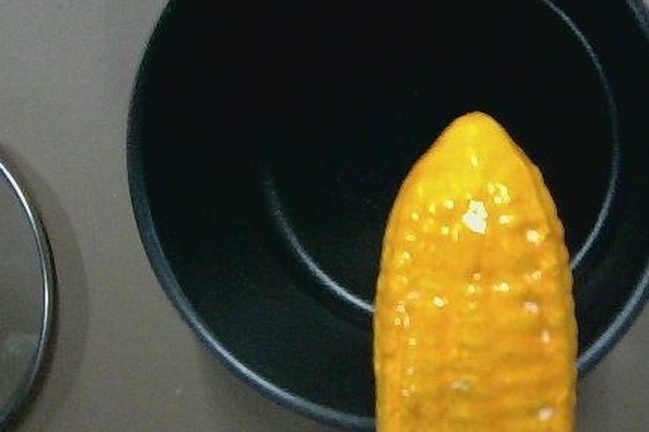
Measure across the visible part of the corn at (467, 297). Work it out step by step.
True size ≈ 4.0 cm
Opposite edges: (375, 297), (572, 297)
Apparent size = 572 - 375 = 197 px
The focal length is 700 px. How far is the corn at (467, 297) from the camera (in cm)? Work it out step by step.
Depth = focal length × true size / apparent size = 700 × 4.0 / 197 = 14.2 cm
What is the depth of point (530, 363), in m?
0.128
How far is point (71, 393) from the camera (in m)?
0.330
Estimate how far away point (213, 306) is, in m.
0.238
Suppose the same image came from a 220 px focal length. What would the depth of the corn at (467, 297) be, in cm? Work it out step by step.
Depth = focal length × true size / apparent size = 220 × 4.0 / 197 = 4.5 cm
